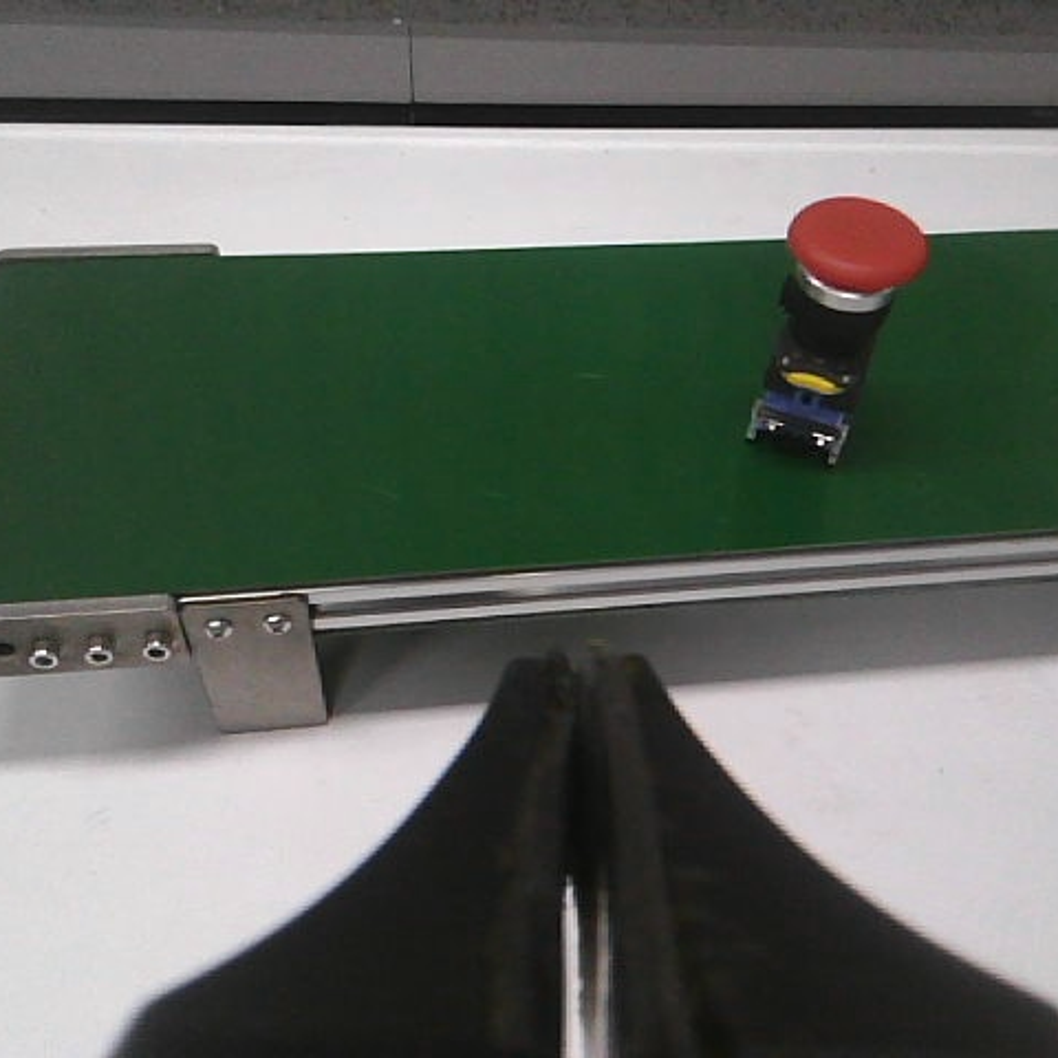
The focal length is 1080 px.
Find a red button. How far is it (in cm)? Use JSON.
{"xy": [854, 243], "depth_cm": 29.2}
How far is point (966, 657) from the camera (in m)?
0.385
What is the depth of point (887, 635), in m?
0.388
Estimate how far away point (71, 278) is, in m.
0.378
